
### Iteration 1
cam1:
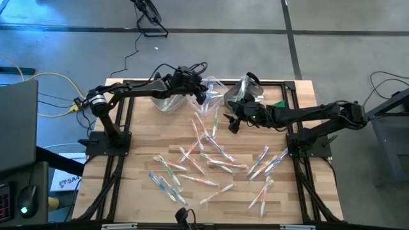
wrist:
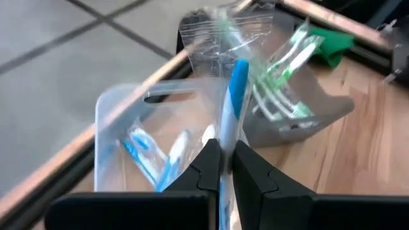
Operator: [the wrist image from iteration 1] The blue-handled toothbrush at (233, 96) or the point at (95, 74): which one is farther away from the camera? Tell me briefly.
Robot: Looks like the point at (95, 74).
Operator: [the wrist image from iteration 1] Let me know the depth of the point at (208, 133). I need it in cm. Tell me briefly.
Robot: It's roughly 24.3 cm from the lens.

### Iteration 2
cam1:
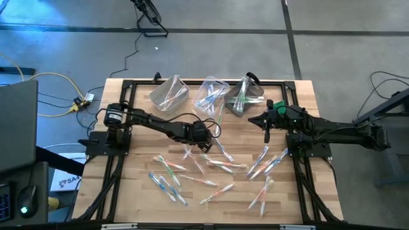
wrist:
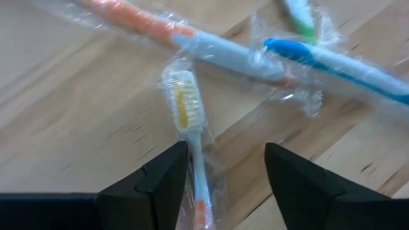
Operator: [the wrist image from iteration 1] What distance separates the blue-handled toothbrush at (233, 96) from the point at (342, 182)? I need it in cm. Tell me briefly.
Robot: ~25.9 cm
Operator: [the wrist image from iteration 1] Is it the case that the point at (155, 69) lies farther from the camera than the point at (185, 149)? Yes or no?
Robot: yes
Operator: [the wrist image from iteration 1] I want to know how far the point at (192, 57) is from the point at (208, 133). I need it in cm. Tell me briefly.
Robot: 14.1 cm
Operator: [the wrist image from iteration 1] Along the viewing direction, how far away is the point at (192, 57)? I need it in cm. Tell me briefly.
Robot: Its depth is about 32.5 cm.
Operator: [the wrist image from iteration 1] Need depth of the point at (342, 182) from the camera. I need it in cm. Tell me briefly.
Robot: The camera is 26.8 cm from the point at (342, 182).
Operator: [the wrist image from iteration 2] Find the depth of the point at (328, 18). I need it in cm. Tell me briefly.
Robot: Approximately 12.1 cm.
